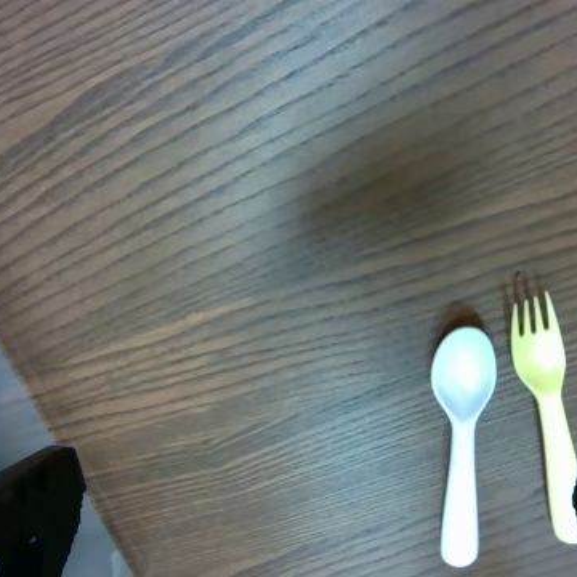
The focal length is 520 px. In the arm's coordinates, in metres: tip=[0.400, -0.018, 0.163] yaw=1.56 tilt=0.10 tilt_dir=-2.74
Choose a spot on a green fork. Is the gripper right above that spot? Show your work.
Green fork: at (537, 343)
Spot straight below the gripper: (336, 242)
Offset right in the picture ≈ 0.101 m
Offset up in the picture ≈ -0.048 m
Picture right, in the arm's axes = (cos(yaw), sin(yaw)) = (cos(1.56), sin(1.56)) = (0.011, 1.000)
Picture up, in the arm's axes = (-sin(yaw), cos(yaw)) = (-1.000, 0.011)
Move = offset right * picture right + offset up * picture up = 0.101 * (0.011, 1.000) + (-0.048) * (-1.000, 0.011) = (0.049, 0.100) m
New position = tip + move = (0.400, -0.018) + (0.049, 0.100) = (0.449, 0.082) m
Length of the move = sqrt(0.049^2 + 0.100^2) = 0.111 m
Lined up (within 0.02 m)? 0.111 >= 0.02, so no
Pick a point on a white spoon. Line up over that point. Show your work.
White spoon: at (465, 355)
Spot straight below the gripper: (336, 242)
Offset right in the picture ≈ 0.065 m
Offset up in the picture ≈ -0.053 m
Picture right, in the arm's axes = (cos(yaw), sin(yaw)) = (cos(1.56), sin(1.56)) = (0.011, 1.000)
Picture up, in the arm's axes = (-sin(yaw), cos(yaw)) = (-1.000, 0.011)
Move = offset right * picture right + offset up * picture up = 0.065 * (0.011, 1.000) + (-0.053) * (-1.000, 0.011) = (0.054, 0.064) m
New position = tip + move = (0.400, -0.018) + (0.054, 0.064) = (0.454, 0.046) m
Length of the move = sqrt(0.054^2 + 0.064^2) = 0.084 m
Lined up before moving (within 0.02 m)? 0.084 >= 0.02, so no
